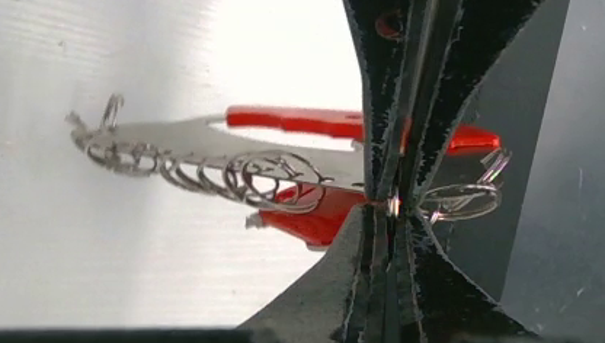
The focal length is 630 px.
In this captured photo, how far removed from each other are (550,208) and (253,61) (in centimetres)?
27.3

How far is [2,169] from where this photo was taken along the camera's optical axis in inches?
12.76

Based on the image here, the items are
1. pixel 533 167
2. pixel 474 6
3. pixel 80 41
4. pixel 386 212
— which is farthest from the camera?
pixel 533 167

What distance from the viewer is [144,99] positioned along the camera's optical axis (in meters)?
0.343

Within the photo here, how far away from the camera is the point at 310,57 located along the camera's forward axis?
37.5 cm

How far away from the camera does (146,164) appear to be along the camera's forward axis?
350 mm

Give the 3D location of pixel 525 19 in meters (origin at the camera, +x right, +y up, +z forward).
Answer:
(0.035, 0.024, 0.094)

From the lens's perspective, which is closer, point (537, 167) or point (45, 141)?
point (45, 141)

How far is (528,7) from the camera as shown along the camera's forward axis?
3.63 inches

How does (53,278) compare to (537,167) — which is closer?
(53,278)

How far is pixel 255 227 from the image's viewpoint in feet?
1.244

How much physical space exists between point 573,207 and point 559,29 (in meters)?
0.149

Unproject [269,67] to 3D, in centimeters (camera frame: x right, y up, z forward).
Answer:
(-1.8, 6.0, 36.6)

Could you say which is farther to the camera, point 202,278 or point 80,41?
point 202,278

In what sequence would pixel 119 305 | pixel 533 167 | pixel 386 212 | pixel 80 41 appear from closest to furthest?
pixel 386 212, pixel 80 41, pixel 119 305, pixel 533 167

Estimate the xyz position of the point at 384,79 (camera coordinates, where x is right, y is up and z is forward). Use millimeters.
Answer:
(15, 16, 111)

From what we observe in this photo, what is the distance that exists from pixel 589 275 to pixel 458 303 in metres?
0.500

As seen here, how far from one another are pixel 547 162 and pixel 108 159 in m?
0.319

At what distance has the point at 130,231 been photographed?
355 millimetres

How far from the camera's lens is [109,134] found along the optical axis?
1.116 ft

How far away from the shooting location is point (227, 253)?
0.381 m

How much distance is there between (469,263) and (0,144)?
309 millimetres

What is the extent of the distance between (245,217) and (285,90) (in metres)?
0.077
